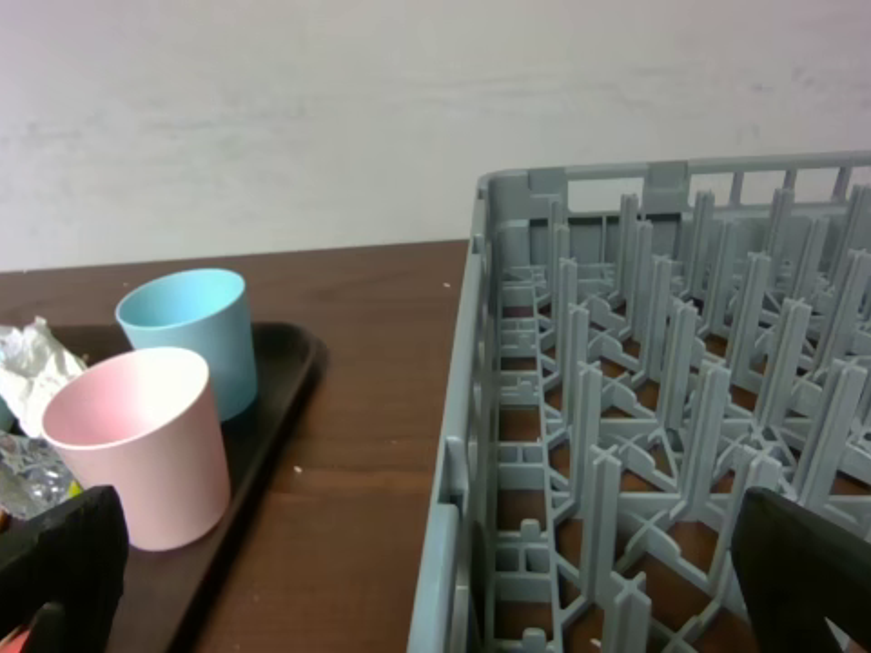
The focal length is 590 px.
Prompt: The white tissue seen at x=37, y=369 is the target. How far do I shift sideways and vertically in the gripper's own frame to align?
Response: left 26.9 cm, then down 11.9 cm

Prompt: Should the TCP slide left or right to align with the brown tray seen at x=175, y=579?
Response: left

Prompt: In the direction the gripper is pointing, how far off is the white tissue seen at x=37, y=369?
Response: 26.9 cm

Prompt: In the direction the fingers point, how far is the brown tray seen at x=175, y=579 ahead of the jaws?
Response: 13.5 cm

